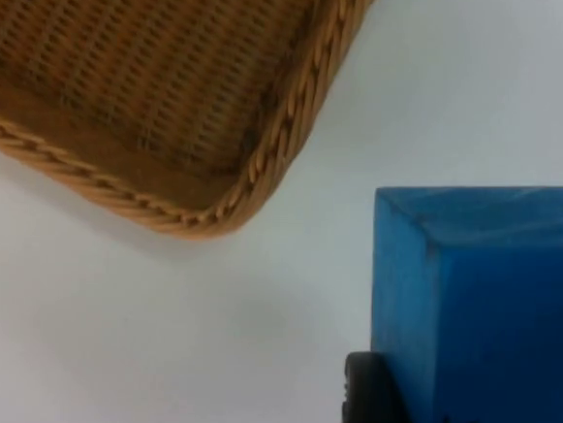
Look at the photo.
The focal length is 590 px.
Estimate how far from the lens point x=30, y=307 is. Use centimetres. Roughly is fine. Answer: 31 cm
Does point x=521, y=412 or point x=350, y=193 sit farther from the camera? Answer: point x=350, y=193
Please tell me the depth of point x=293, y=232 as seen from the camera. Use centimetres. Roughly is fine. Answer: 30 cm
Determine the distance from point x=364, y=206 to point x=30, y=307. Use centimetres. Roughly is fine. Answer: 18 cm
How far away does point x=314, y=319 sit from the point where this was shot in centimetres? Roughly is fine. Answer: 29 cm
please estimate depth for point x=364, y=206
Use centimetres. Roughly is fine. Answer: 30 cm
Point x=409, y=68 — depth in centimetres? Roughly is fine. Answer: 31 cm
